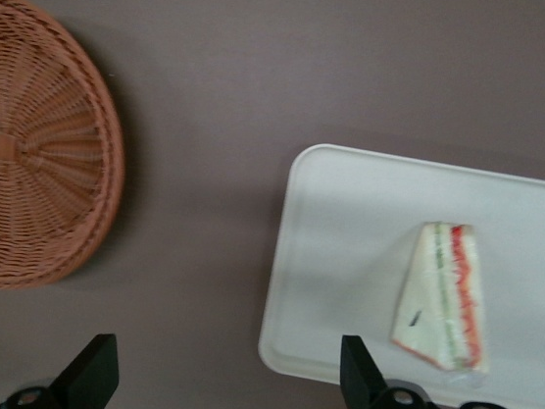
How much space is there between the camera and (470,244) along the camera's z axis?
0.381 meters

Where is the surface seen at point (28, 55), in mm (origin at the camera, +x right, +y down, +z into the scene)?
(-248, -152, 383)

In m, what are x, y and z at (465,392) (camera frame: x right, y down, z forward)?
(0.221, 0.216, 0.432)

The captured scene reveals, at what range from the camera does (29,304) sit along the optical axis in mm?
450

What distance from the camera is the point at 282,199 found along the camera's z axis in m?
0.404

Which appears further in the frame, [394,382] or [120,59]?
[394,382]

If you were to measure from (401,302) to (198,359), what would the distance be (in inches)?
9.65

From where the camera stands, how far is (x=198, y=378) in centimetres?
45.3

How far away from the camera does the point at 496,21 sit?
360 millimetres

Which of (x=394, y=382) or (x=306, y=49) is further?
(x=394, y=382)

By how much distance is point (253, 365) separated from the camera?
0.444m

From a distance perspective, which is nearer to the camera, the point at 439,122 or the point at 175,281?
the point at 439,122

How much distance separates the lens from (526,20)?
35.8 centimetres

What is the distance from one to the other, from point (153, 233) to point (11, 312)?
0.715ft

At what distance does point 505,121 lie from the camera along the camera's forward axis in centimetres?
37.5

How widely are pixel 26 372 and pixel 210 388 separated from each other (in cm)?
24.0

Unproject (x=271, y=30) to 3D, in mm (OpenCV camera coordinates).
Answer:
(-2, -168, 375)

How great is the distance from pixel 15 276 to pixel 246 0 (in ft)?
1.214

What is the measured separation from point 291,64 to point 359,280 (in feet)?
0.773

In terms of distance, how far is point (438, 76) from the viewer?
372 millimetres

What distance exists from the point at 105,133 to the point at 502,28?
0.379 meters
